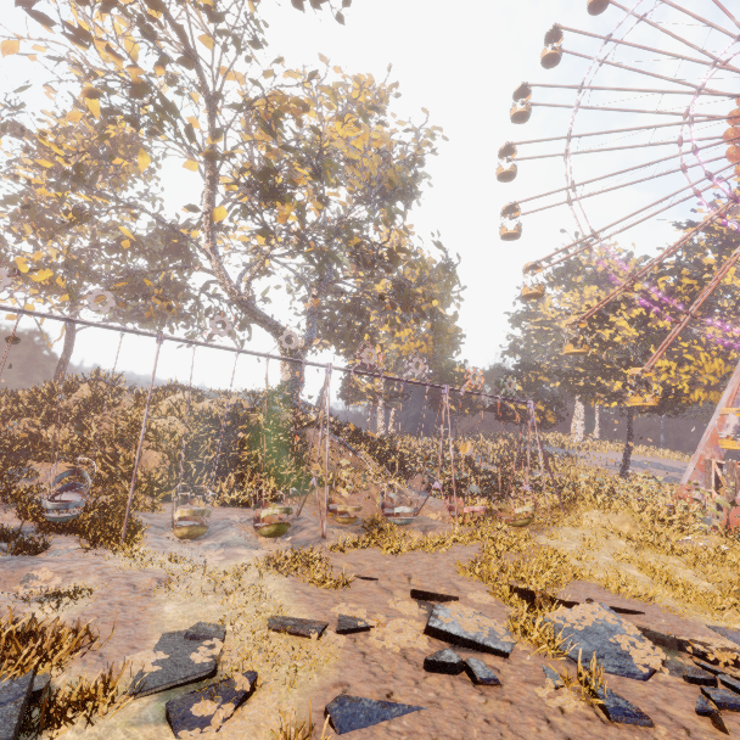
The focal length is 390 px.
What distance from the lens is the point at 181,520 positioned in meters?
12.9

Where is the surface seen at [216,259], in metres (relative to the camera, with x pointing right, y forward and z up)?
(-9.67, 24.31, 6.89)

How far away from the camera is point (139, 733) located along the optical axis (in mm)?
4743

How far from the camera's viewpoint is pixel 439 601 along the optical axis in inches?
370

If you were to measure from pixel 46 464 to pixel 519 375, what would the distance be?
4388 cm

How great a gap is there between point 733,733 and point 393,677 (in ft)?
17.0

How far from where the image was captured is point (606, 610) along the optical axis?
926 cm

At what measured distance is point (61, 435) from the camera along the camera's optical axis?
21.4 metres

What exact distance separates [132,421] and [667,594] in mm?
22946

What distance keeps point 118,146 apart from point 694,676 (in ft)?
175

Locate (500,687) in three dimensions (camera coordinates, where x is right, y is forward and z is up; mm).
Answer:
(2155, 6450, -5236)

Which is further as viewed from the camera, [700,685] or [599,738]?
[700,685]

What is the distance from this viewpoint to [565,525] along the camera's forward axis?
1891 centimetres

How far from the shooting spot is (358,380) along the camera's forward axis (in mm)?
56797

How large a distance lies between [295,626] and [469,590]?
5.06 m

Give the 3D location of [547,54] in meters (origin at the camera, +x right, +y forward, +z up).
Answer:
(15.01, 33.23, 26.80)

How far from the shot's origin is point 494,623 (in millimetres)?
8581

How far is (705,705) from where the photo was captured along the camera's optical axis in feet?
20.8

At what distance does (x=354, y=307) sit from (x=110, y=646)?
3586 cm

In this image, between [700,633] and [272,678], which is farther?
[700,633]

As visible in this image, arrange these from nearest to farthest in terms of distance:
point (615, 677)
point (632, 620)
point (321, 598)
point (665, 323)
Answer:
point (615, 677) < point (321, 598) < point (632, 620) < point (665, 323)

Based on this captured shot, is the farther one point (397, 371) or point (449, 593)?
point (397, 371)

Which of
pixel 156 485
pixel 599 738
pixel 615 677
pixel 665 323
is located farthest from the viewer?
pixel 665 323
